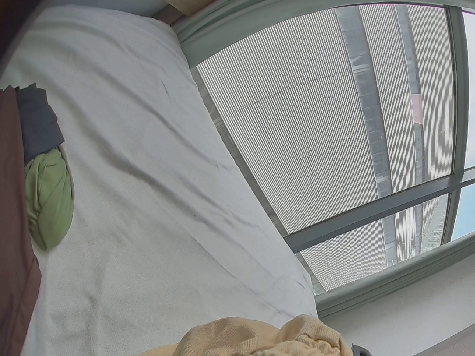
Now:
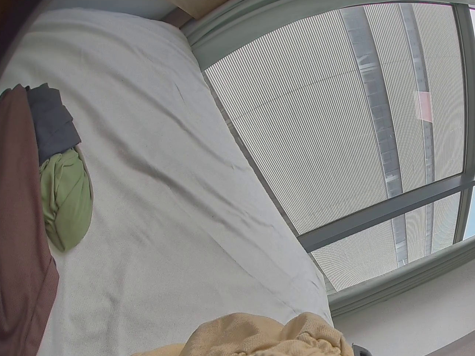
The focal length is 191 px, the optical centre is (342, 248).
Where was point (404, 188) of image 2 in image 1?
[394, 189]
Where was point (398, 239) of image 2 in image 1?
[388, 240]
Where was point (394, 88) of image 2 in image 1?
[384, 88]
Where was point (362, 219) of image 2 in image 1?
[350, 220]
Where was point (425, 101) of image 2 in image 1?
[416, 103]
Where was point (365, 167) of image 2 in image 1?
[353, 167]
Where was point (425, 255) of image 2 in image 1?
[414, 255]
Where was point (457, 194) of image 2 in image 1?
[446, 196]
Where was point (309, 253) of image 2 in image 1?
[297, 253]
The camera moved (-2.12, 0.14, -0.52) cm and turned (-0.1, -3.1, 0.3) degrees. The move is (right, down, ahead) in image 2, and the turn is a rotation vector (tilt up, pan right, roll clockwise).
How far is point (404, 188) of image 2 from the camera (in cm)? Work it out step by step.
Same point in image 1: (394, 189)
Lens distortion: small
Corrected for the turn = (394, 189) rotated by (0.1, 3.1, -0.3) degrees = (405, 187)
Disparity in x = 405 - 404 = 1 px, too small to triangulate
Estimated depth ≈ 154.0 cm
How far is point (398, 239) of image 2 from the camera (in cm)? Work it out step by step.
Same point in image 1: (388, 240)
Lens distortion: small
Corrected for the turn = (388, 240) rotated by (0.1, 3.1, -0.3) degrees = (399, 239)
Disparity in x = 399 - 398 = 1 px, too small to triangulate
Estimated depth ≈ 180.2 cm
